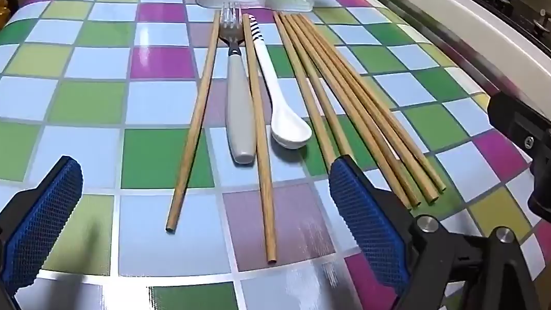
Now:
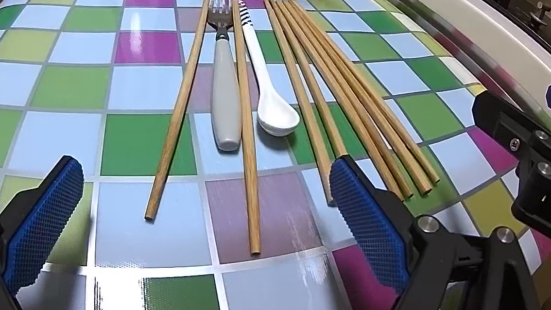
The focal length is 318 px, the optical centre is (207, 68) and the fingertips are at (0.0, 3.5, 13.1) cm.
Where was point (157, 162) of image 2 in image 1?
[176, 175]
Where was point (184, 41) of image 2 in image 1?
[197, 56]
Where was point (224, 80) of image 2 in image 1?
[238, 95]
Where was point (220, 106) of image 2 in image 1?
[234, 121]
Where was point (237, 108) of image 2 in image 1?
[251, 122]
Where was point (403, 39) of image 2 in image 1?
[409, 51]
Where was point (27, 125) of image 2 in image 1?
[46, 140]
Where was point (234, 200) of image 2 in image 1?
[250, 211]
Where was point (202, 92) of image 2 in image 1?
[217, 106]
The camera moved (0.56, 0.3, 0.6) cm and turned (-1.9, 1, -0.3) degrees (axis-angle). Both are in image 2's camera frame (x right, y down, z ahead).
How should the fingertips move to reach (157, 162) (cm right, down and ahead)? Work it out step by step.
Same point in image 1: (176, 175)
Lens distortion: too large to triangulate
Estimated depth ~ 15.2 cm
Right of the camera ~ -2.5 cm
Down from the camera ~ 4.7 cm
From the fingertips = (right, down, depth) - fingertips = (-2.5, 4.7, 15.2) - (0.0, 3.5, 13.1) = (-2.5, 1.2, 2.1) cm
If I closed now, would that point be between the fingertips? no
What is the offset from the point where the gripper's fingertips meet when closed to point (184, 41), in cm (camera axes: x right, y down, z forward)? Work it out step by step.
Same point in image 1: (197, 56)
Lens distortion: small
Corrected for the turn = (197, 56) rotated by (1.9, -1, 0.3) degrees = (192, 45)
Shift in x = 192 - 184 = 8 px, too small to triangulate
Estimated depth ~ 24.9 cm
Right of the camera = (x - centre x) * depth / focal length = (184 - 207) * 24.9 / 318 = -1.8 cm
Down from the camera = (y - centre y) * depth / focal length = (41 - 68) * 24.9 / 318 = -2.1 cm
From the fingertips = (right, down, depth) - fingertips = (-1.8, -2.1, 24.9) - (0.0, 3.5, 13.1) = (-1.8, -5.6, 11.8) cm
If I closed now, would that point be between the fingertips? no
